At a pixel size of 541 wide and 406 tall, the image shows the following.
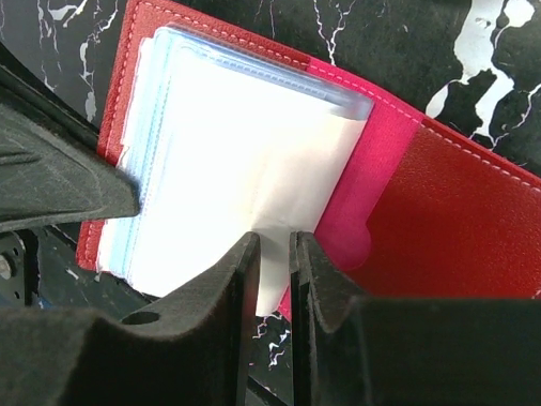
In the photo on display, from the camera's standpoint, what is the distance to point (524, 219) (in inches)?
4.67

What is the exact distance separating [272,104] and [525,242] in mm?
87

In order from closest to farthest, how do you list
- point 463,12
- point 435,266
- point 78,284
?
point 463,12 → point 435,266 → point 78,284

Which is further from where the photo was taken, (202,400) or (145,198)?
(145,198)

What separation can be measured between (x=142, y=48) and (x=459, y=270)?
125 mm

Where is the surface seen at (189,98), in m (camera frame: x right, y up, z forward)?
(-0.025, 0.033, 0.132)

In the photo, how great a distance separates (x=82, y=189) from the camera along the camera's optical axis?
14.6cm

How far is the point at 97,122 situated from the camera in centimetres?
21.7

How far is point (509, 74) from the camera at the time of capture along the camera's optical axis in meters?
0.113

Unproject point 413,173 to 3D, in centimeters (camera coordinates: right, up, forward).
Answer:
(4.6, 1.0, 13.3)

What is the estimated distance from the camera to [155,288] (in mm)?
163

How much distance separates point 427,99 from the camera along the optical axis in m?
0.127

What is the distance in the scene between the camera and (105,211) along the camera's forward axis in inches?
5.88

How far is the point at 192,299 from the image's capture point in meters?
0.085

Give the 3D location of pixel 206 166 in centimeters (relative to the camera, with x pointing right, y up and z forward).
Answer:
(-2.1, 1.2, 14.1)

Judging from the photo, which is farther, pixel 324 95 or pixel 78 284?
pixel 78 284

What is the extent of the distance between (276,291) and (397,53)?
96 millimetres

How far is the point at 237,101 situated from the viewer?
0.426 feet

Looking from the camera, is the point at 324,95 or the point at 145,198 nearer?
the point at 324,95

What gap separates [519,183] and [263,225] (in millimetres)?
82

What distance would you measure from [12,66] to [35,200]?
48 millimetres

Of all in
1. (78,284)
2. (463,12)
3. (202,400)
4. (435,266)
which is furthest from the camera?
(78,284)

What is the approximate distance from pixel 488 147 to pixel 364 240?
2.04 inches
